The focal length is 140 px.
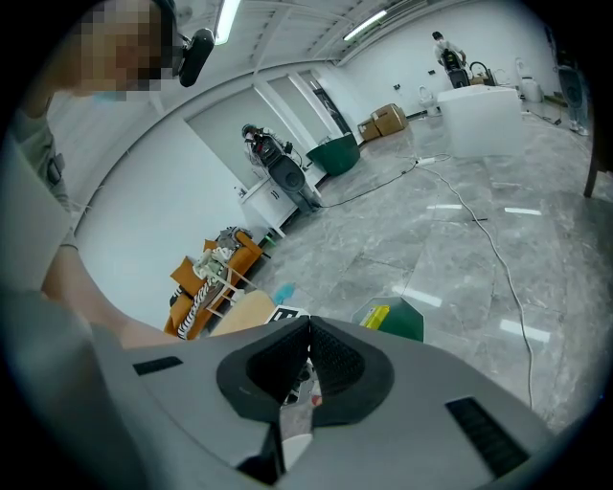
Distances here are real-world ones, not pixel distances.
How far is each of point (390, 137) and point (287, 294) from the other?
377.4 cm

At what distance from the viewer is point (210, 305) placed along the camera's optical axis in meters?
1.058

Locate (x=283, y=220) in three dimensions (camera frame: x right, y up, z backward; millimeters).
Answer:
(-398, 382, -2082)

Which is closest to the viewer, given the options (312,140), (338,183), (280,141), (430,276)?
(430,276)

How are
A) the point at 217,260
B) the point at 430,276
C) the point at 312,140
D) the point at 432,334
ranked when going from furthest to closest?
the point at 312,140
the point at 217,260
the point at 430,276
the point at 432,334

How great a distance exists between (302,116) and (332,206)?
2.539m

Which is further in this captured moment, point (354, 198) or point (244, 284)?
point (244, 284)

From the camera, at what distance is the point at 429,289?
1.824 feet

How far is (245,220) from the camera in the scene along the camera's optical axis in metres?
2.206

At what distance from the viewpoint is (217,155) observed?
1.844m

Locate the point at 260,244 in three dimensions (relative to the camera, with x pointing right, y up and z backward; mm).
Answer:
(-855, 33, -2387)

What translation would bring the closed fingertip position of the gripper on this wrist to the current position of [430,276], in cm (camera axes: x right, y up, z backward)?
(60.9, -9.5, -48.3)

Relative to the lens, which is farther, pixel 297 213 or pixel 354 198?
pixel 297 213

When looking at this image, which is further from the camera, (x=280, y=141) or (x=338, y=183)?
(x=338, y=183)

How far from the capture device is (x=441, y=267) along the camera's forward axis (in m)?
0.575

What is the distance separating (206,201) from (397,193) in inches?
96.76

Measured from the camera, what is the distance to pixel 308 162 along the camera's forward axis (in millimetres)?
2789

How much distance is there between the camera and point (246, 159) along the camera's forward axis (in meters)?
2.108

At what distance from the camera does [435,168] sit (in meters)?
1.030

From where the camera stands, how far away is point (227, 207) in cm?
202.2

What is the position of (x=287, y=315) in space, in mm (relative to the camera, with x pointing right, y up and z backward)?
(-37, -114, -223)

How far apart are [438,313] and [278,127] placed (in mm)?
3450

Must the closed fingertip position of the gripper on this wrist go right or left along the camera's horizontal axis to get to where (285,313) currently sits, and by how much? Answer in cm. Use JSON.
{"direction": "left", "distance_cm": 3.4}

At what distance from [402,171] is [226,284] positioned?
2.109m

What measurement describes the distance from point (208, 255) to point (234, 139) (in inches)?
82.85

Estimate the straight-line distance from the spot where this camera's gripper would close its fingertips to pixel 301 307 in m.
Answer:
0.969

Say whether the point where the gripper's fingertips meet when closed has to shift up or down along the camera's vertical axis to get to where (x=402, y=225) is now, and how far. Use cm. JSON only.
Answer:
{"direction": "up", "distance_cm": 20.3}
